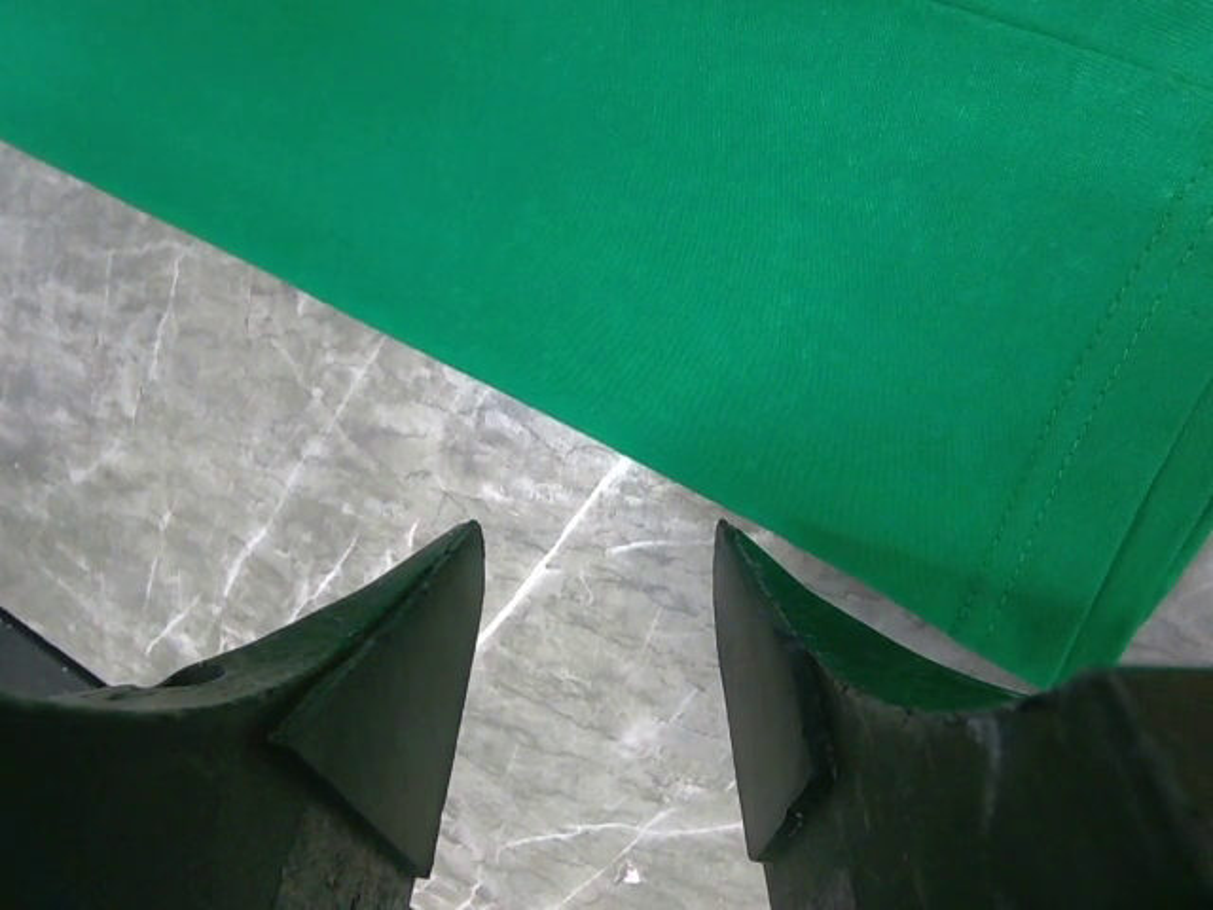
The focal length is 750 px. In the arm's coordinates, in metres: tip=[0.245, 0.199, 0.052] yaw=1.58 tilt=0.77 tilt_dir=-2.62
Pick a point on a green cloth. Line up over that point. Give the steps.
Green cloth: pixel (861, 264)
Where the gripper would land: (673, 491)
Error right in the image ~ 0.041 m
Error up in the image ~ 0.054 m
Image right, in the arm's axes = (cos(yaw), sin(yaw)) = (cos(1.58), sin(1.58)) = (-0.009, 1.000)
Image up, in the arm's axes = (-sin(yaw), cos(yaw)) = (-1.000, -0.009)
Move = error right * image right + error up * image up = 0.041 * (-0.009, 1.000) + 0.054 * (-1.000, -0.009) = (-0.054, 0.041) m
Goal = tip + move = (0.245, 0.199) + (-0.054, 0.041) = (0.191, 0.240) m
Distance to move = sqrt((-0.054)**2 + 0.041**2) = 0.068 m
Lined up before moving (within 0.02 m)? 0.068 >= 0.02, so no
